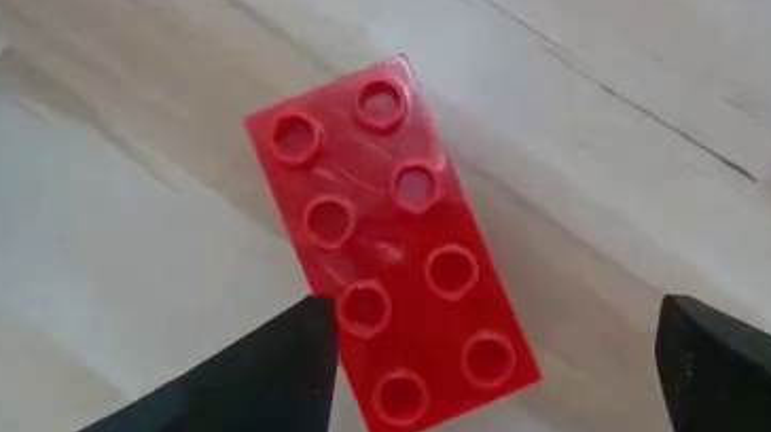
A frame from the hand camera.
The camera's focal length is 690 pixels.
est. length of the red block (centimeters): 6.1
the red block grasp width (centimeters): 3.0
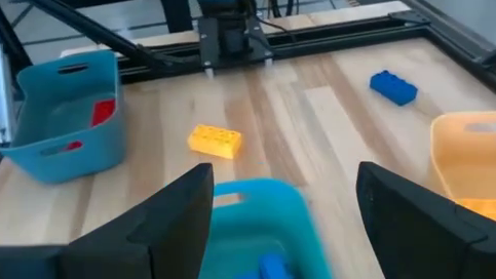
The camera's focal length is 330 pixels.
est. length of the yellow block seen at [216, 141] (centimeters): 6.9
the yellow block seen at [216, 141] grasp width (centimeters): 3.7
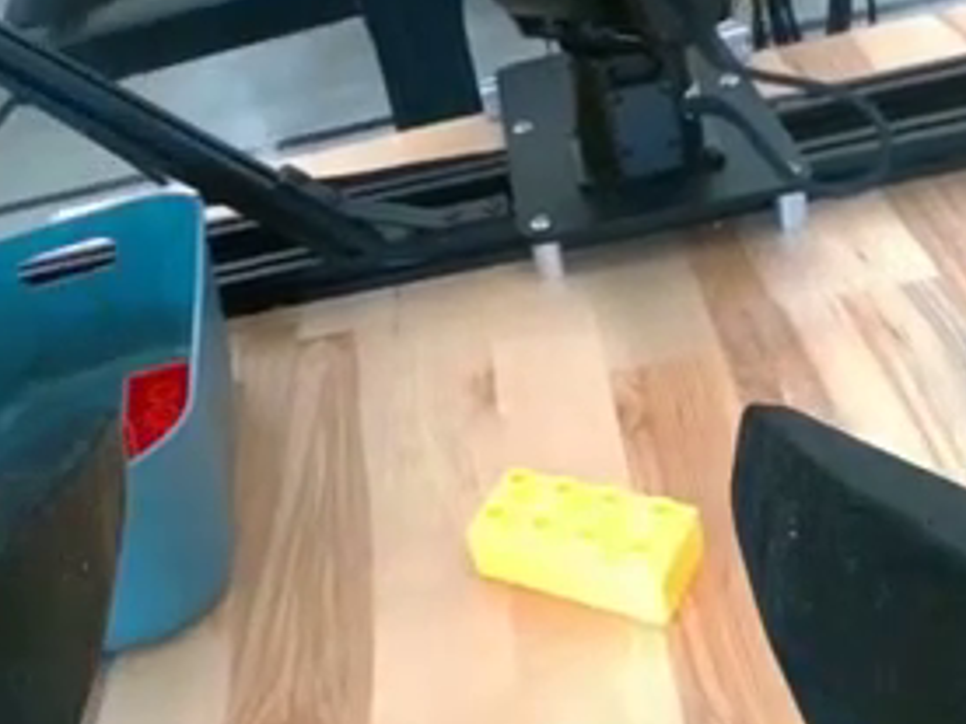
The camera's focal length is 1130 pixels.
est. length of the yellow brick (centimeters): 6.8
the yellow brick grasp width (centimeters): 3.4
